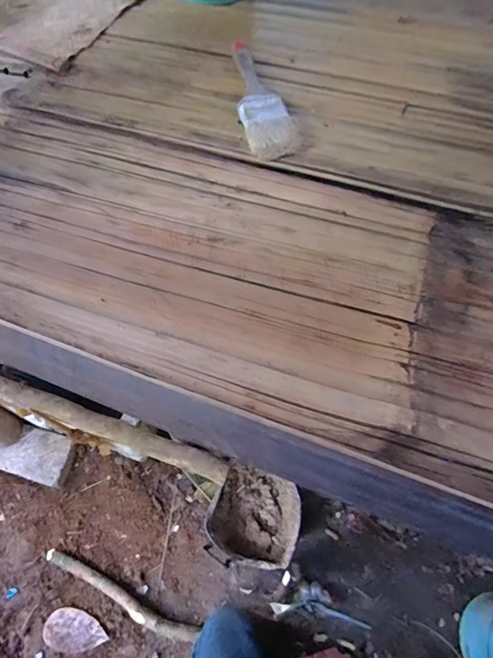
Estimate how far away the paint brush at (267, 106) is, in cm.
42.9
